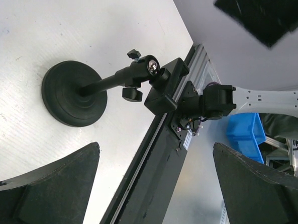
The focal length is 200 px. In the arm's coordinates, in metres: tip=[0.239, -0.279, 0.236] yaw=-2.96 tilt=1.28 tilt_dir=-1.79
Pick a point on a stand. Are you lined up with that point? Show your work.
Stand: pixel (77, 92)
Where the gripper would land, going straight down: (36, 154)
Offset right in the picture ≈ 0.043 m
Offset up in the picture ≈ 0.099 m
Picture right, in the arm's axes = (cos(yaw), sin(yaw)) = (cos(-2.96), sin(-2.96)) = (-0.984, -0.181)
Picture up, in the arm's axes = (-sin(yaw), cos(yaw)) = (0.181, -0.984)
Move = offset right · picture right + offset up · picture up = 0.043 · (-0.984, -0.181) + 0.099 · (0.181, -0.984) = (-0.024, -0.105) m
Target = tip + move = (0.239, -0.279) + (-0.024, -0.105) = (0.215, -0.384) m
Distance to move = √((-0.024)² + (-0.105)²) = 0.108 m
Lined up (within 0.02 m)? 0.108 ≥ 0.02, so no
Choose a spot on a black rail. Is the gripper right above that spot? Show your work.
Black rail: pixel (147, 191)
Where the gripper would land, going straight down: (36, 154)
Offset right in the picture ≈ 0.236 m
Offset up in the picture ≈ -0.075 m
Picture right, in the arm's axes = (cos(yaw), sin(yaw)) = (cos(-2.96), sin(-2.96)) = (-0.984, -0.181)
Picture up, in the arm's axes = (-sin(yaw), cos(yaw)) = (0.181, -0.984)
Move = offset right · picture right + offset up · picture up = 0.236 · (-0.984, -0.181) + (-0.075) · (0.181, -0.984) = (-0.246, 0.031) m
Target = tip + move = (0.239, -0.279) + (-0.246, 0.031) = (-0.007, -0.248) m
Distance to move = √((-0.246)² + 0.031²) = 0.248 m
Lined up (within 0.02 m)? 0.248 ≥ 0.02, so no
